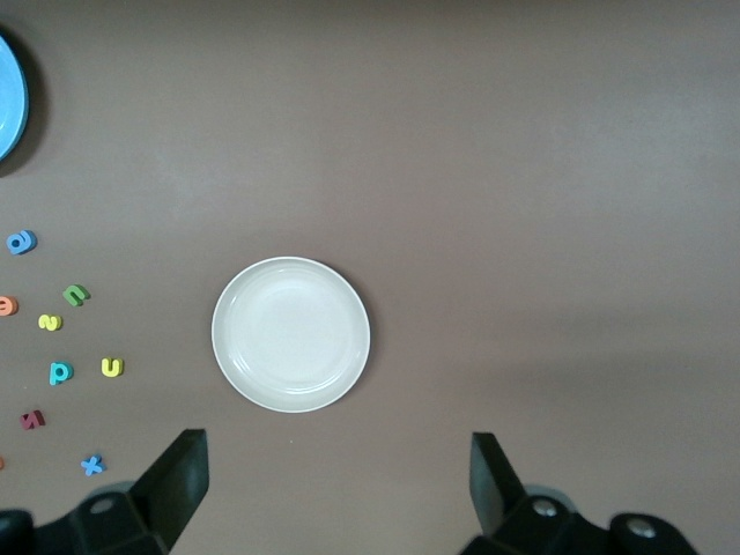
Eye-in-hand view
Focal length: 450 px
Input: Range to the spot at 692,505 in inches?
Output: about 22.8 inches
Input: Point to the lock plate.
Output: not in frame
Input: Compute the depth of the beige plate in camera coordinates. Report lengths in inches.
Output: about 22.6 inches
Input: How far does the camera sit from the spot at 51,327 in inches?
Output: about 23.1 inches
